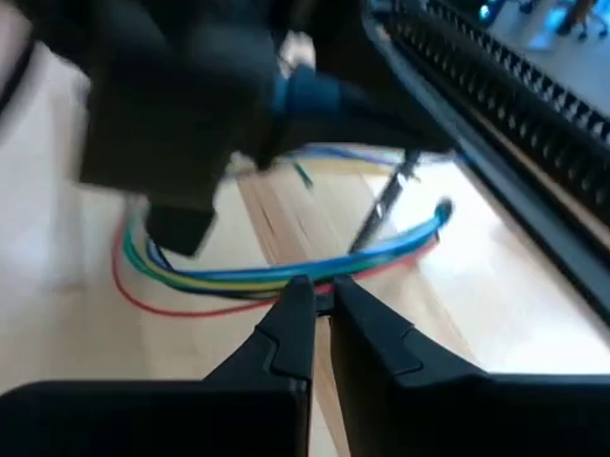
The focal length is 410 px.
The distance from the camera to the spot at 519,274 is 10.5 inches.
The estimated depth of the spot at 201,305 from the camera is 7.9 inches.
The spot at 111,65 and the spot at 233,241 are 6.5 inches apart.
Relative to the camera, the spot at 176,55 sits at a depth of 2.8 inches.
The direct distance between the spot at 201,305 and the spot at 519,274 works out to 7.8 inches.
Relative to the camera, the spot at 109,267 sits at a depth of 7.9 inches.
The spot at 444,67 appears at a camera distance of 16.3 inches.
